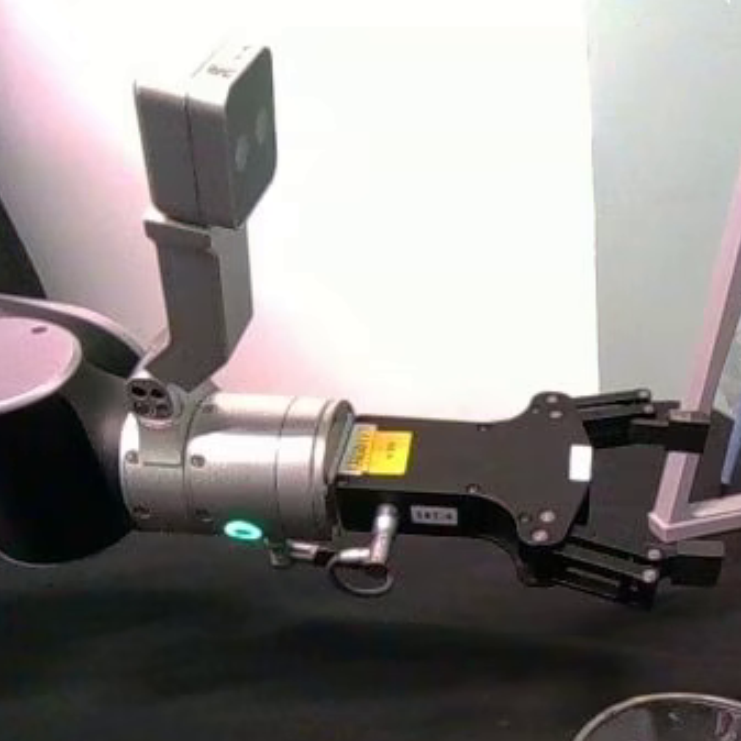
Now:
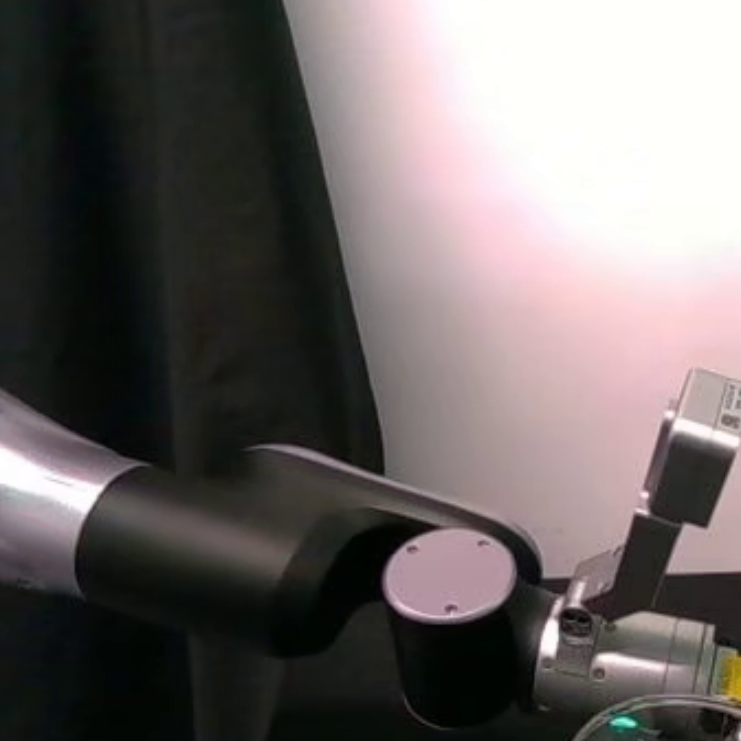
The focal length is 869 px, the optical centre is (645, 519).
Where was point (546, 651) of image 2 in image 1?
[129, 445]
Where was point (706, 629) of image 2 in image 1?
[331, 401]
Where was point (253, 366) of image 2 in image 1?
out of view
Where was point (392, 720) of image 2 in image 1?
[59, 606]
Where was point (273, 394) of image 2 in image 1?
out of view
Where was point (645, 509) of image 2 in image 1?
[155, 212]
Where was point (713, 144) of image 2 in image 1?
out of view
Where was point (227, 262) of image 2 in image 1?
out of view
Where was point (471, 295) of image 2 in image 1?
hidden
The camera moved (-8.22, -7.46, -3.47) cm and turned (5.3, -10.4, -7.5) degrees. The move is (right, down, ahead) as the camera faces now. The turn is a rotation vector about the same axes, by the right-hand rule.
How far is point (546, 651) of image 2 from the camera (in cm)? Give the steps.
In image 1: (129, 445)
Lens distortion: small
With the camera's turn undone = (129, 445) rotated by (-5.3, 10.4, 7.5) degrees = (333, 477)
Disparity in x = 333 - 546 = -213 px
Pixels from centre = 333 - 645 = -312 px
Depth = (focal length * move right - pixels from centre * move ahead) / disparity = (869 * (-8.22) - (-312) * (-3.47)) / (-213) = (-7143.18 - 1082.64) / (-213) = -8225.82 / (-213) = 38.6 cm
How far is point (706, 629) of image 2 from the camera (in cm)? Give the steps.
In image 1: (331, 401)
Lens distortion: small
With the camera's turn undone = (331, 401) rotated by (-5.3, 10.4, 7.5) degrees = (514, 458)
Disparity in x = 514 - 706 = -192 px
Pixels from centre = 514 - 645 = -131 px
Depth = (focal length * move right - pixels from centre * move ahead) / disparity = (869 * (-8.22) - (-131) * (-3.47)) / (-192) = (-7143.18 - 454.57) / (-192) = -7597.75 / (-192) = 39.6 cm
